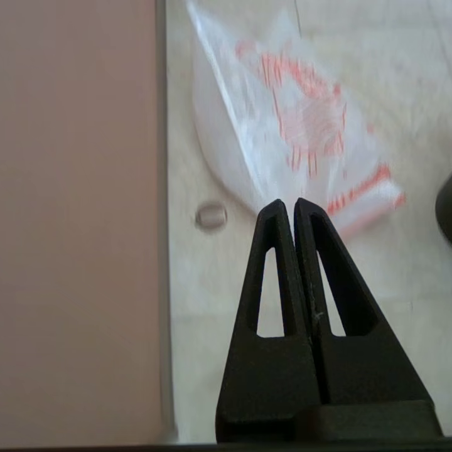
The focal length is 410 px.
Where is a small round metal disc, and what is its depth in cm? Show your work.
Location: (211, 216)
Edges: (194, 215), (227, 215)
Size in pixels = 227 − 194 = 33 px
True size ≈ 6.2 cm
Distance from the camera = focal length × true size / size in pixels = 410 × 6.2 / 33 = 77.0 cm
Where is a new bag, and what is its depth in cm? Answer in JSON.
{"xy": [288, 118], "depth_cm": 71.7}
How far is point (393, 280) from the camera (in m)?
0.715
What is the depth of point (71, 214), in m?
0.502
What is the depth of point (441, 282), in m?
0.712
